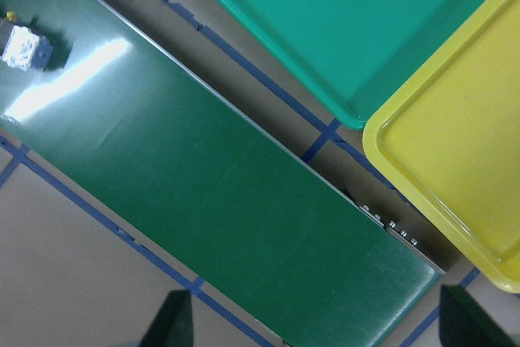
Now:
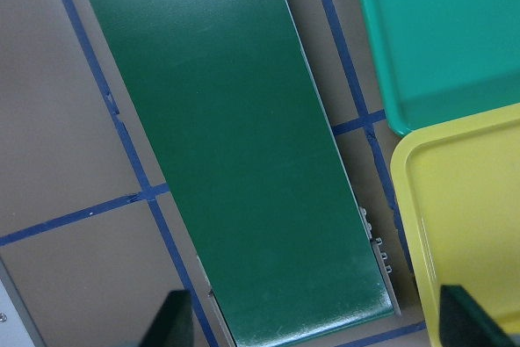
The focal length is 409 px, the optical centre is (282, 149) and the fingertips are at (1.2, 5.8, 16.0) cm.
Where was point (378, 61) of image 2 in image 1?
[306, 84]
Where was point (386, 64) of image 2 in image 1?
[314, 83]
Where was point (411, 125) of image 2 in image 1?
[362, 116]
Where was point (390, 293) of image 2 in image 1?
[427, 262]
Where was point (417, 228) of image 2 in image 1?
[422, 196]
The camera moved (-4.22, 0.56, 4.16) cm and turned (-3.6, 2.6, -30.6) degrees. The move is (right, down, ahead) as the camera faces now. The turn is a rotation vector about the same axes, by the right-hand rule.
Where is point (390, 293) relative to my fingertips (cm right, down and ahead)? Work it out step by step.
Match in image 1: (427, 262)
Lens distortion: small
With the camera's turn undone = (427, 262) rotated by (3.6, -2.6, 30.6) degrees = (336, 286)
Disparity in x = 336 - 390 = -54 px
Pixels from centre = 336 - 282 = 54 px
Depth = (focal length × move right - pixels from centre × move ahead) / disparity = (409 × (-4.22) - 54 × 4.16) / (-54) = (-1725.98 - 224.64) / (-54) = -1950.62 / (-54) = 36.1 cm
Right of the camera = (x - centre x) × depth / focal length = (390 - 282) × 36.1 / 409 = 9.5 cm
Down from the camera = (y - centre y) × depth / focal length = (293 - 149) × 36.1 / 409 = 12.7 cm
From the fingertips = (right, down, depth) - fingertips = (9.5, 12.7, 36.1) - (1.2, 5.8, 16.0) = (8.3, 6.9, 20.1) cm
Between the fingers? no
